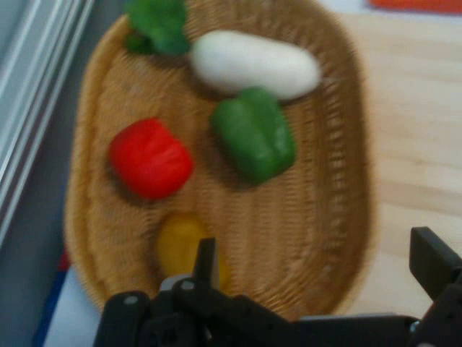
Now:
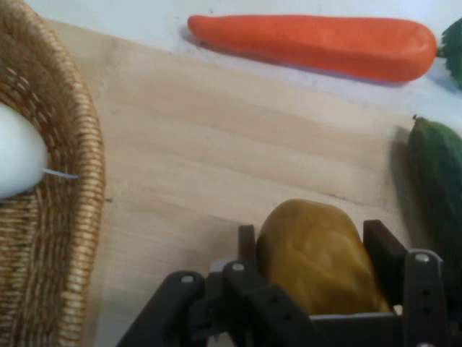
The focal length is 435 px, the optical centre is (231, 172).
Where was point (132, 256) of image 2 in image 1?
hidden
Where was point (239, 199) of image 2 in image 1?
[420, 89]
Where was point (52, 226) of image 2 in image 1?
[322, 108]
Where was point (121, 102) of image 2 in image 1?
hidden
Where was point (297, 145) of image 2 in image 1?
[452, 55]
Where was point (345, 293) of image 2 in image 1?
out of view
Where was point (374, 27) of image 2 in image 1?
out of view
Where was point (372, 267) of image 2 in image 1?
out of view
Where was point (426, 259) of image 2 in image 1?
out of view
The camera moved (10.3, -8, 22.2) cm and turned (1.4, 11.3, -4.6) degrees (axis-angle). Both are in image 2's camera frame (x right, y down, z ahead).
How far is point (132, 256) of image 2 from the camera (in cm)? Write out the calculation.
Match in image 1: hidden, so can't triangulate
Estimated depth ≈ 24.8 cm
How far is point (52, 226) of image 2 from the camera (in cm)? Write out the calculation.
Match in image 1: (322, 108)
Lens distortion: small
Without the rotation = (322, 108) rotated by (-1.4, -11.3, 4.6) degrees = (239, 124)
Disparity in x = 239 - 52 = 187 px
Pixels from centre = 239 - 231 = 8 px
Depth = (focal length * move right - pixels from centre * move ahead) / disparity = (435 * 10.3 - 8 * 22.2) / 187 = (4480.5 - 177.6) / 187 = 4302.9 / 187 = 23.0 cm
